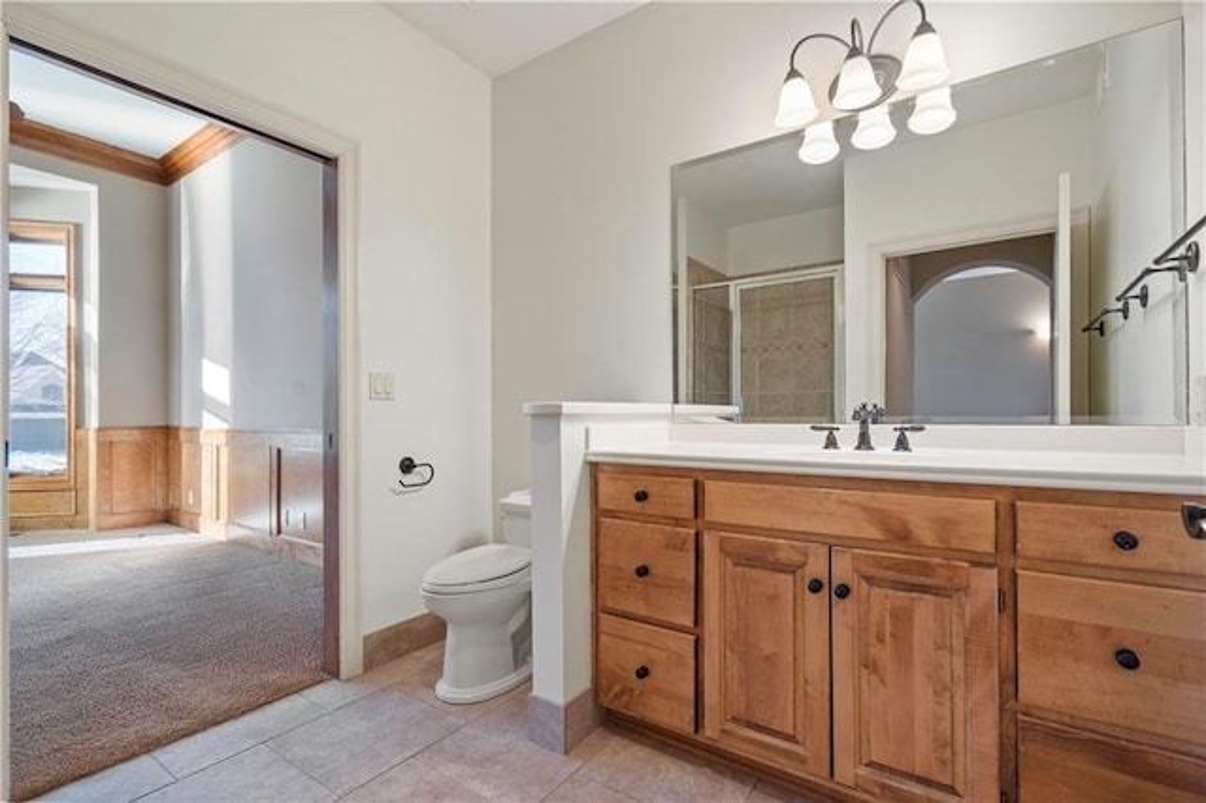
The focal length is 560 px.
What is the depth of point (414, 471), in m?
2.375
